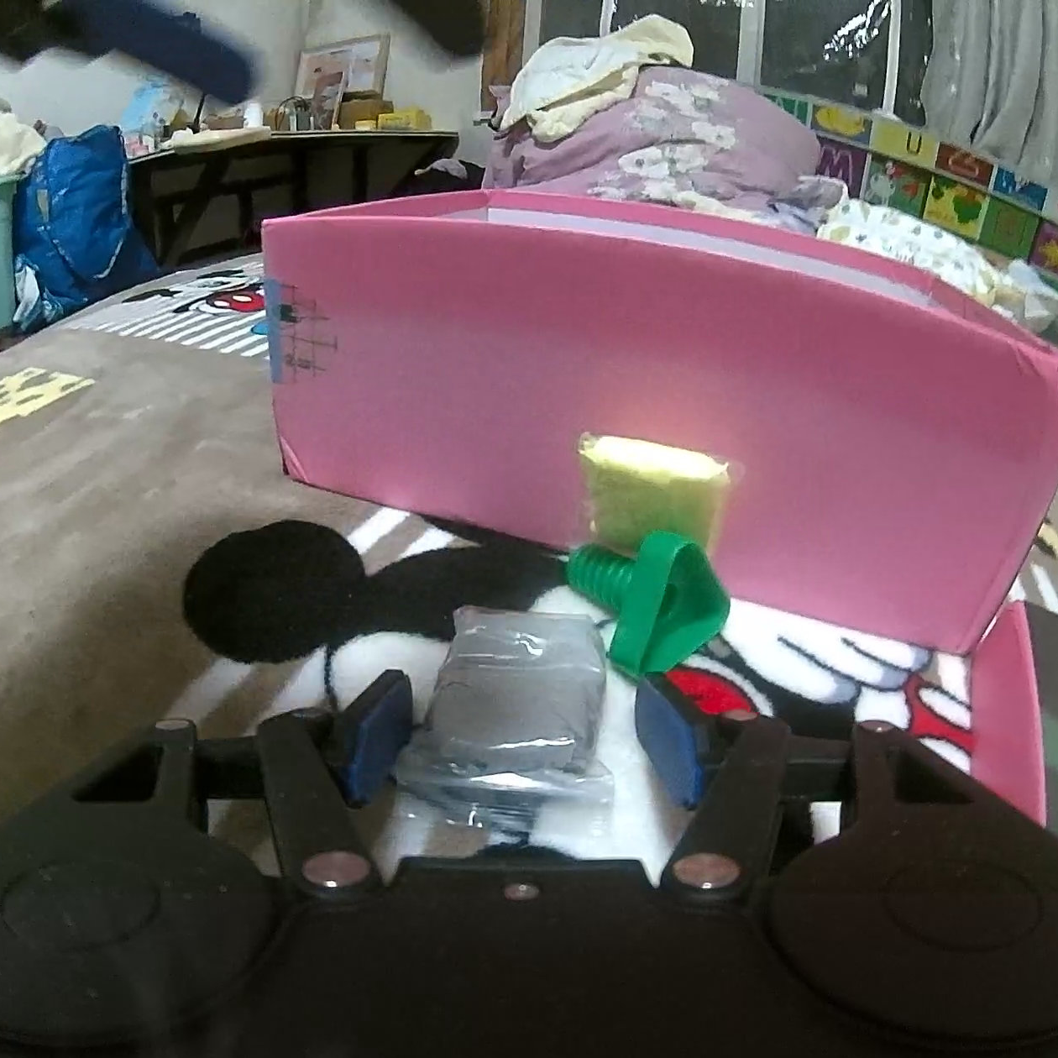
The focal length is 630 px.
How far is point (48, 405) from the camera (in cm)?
30.5
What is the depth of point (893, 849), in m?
0.053
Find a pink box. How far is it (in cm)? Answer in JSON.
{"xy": [898, 430], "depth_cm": 15.1}
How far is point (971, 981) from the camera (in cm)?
3.3
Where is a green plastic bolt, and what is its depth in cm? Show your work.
Pixel: (666, 596)
Opposite edges: (614, 614), (709, 561)
Size in pixels = sqrt((709 - 614)^2 + (614 - 561)^2) = 109 px
Actual size ≈ 3.1 cm
Distance = focal length * actual size / size in pixels = 630 * 3.1 / 109 = 17.9 cm
